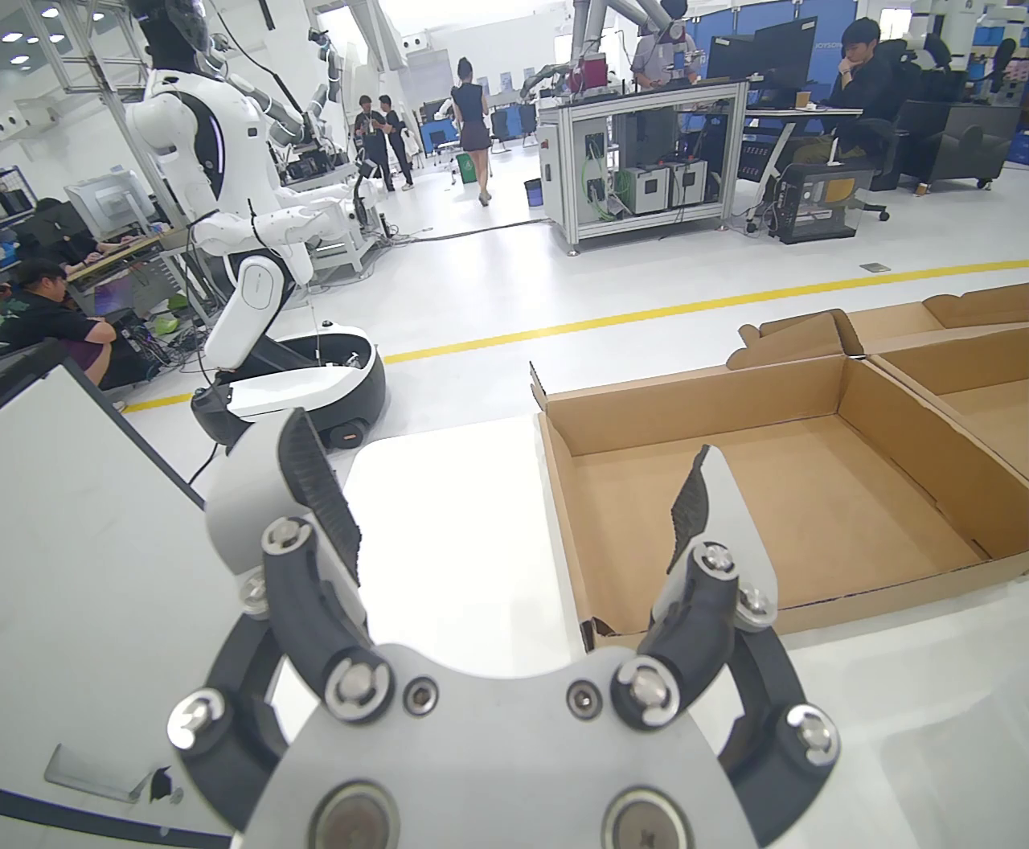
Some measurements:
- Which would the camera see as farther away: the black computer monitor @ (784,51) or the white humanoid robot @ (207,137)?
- the black computer monitor
